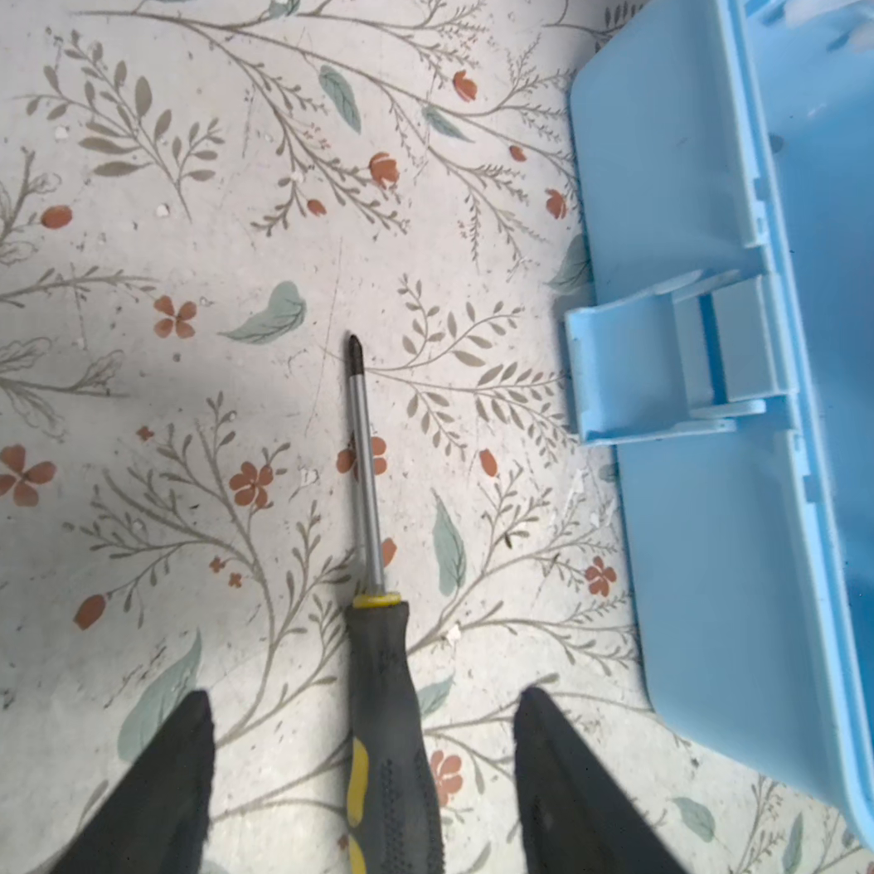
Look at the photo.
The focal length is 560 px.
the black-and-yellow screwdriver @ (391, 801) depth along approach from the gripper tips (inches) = 1
